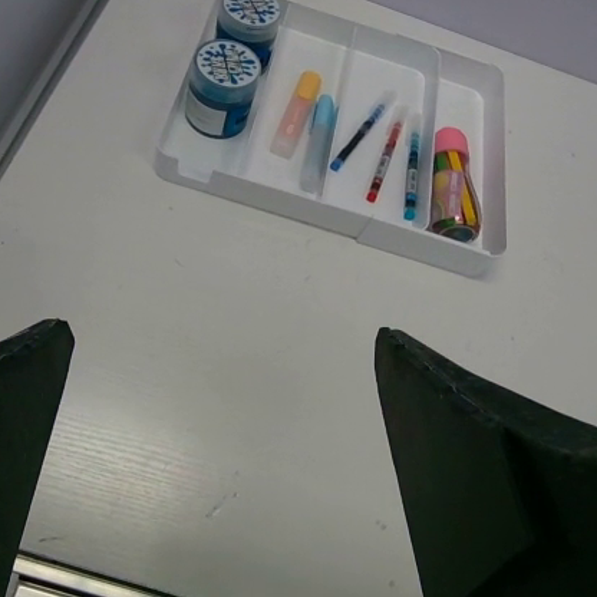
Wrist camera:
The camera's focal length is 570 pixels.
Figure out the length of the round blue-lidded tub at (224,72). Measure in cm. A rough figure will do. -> 9 centimetres.
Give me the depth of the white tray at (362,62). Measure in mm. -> 657 millimetres.
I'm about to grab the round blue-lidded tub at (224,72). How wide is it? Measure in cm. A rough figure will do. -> 6 centimetres.
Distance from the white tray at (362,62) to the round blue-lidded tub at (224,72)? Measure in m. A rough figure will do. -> 0.22 metres.
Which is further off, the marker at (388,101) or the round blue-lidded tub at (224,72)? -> The marker.
